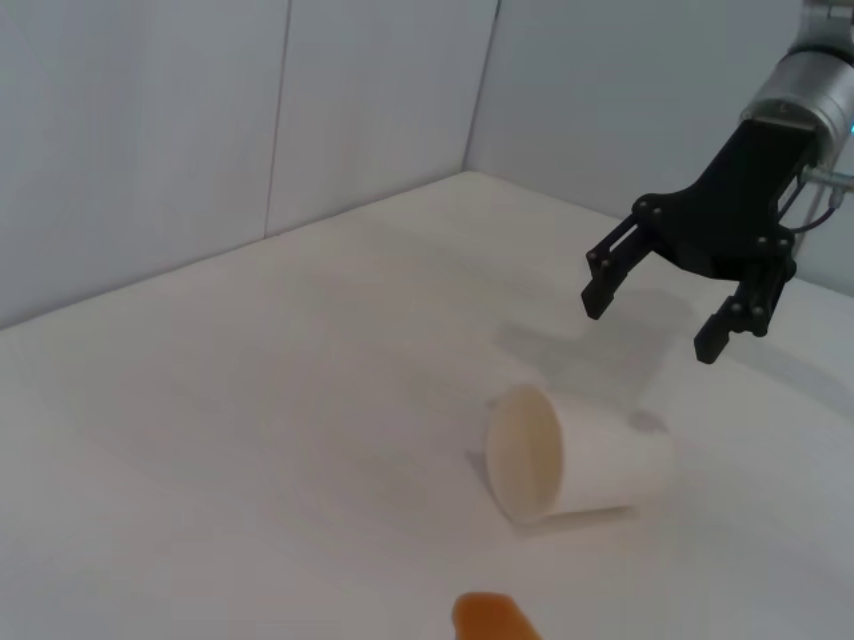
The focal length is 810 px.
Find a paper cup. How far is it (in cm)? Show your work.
Pixel: (565, 454)
Edges: (486, 454), (673, 454)
Size in pixels = 673 - 486 = 187 px
Physical size ≈ 10.5 cm
Distance = focal length × physical size / size in pixels = 810 × 10.5 / 187 = 45.5 cm
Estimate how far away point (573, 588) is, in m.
0.400
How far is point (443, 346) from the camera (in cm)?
59.5
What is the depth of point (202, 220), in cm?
62.5
